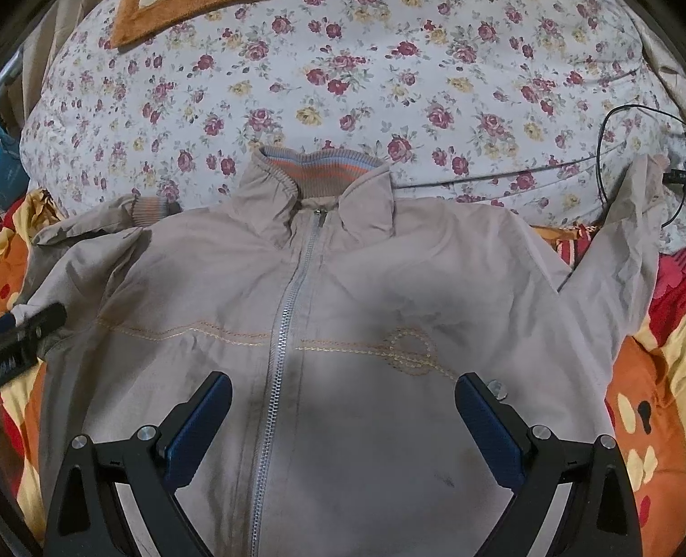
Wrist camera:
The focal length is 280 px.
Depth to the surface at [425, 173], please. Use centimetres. 26.6 cm
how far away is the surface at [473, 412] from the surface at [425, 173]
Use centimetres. 24.3 cm
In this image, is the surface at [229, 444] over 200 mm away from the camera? no
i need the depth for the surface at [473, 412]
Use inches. 3.4 in
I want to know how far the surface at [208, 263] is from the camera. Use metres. 0.236 m
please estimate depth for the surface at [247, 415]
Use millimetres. 139 mm
